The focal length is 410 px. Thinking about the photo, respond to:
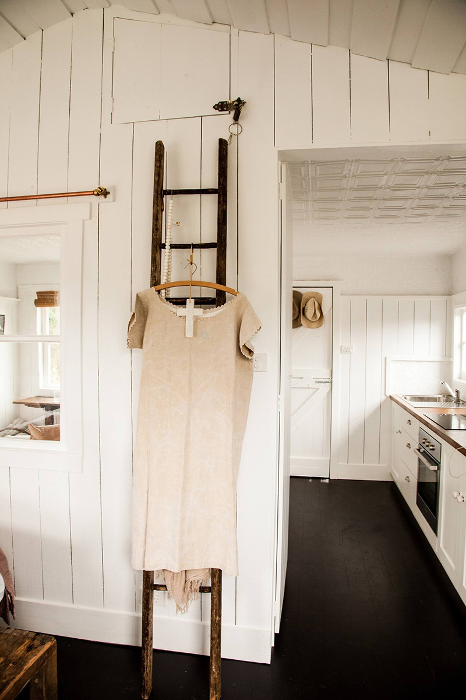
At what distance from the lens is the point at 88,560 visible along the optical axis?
1907mm

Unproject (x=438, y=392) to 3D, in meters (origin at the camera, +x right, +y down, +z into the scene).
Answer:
(2.09, 0.43, 4.13)

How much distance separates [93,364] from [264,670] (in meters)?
1.52

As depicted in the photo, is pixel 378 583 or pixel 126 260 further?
pixel 378 583

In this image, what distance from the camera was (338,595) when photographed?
2.28 meters

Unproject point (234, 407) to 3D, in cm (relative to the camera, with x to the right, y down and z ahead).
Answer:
(1, 22, 156)

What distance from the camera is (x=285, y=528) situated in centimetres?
215

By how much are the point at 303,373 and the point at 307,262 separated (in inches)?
45.3

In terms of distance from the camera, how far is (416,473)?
312cm

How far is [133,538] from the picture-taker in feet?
5.08

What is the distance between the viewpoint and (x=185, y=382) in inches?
60.8

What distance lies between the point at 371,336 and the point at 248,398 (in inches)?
115

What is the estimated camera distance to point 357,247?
13.2 ft

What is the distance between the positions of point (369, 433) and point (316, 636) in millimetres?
2485

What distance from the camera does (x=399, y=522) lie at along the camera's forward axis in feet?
10.5

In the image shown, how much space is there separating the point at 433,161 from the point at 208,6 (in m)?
1.26

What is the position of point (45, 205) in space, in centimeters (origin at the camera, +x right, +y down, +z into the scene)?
(-88, -68, 190)

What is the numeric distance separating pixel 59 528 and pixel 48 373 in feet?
2.43

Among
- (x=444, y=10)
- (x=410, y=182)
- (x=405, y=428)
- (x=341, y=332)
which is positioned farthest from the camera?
(x=341, y=332)

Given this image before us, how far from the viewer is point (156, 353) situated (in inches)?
61.3

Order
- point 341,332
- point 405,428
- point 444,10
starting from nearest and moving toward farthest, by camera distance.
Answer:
point 444,10, point 405,428, point 341,332

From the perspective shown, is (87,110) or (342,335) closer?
(87,110)
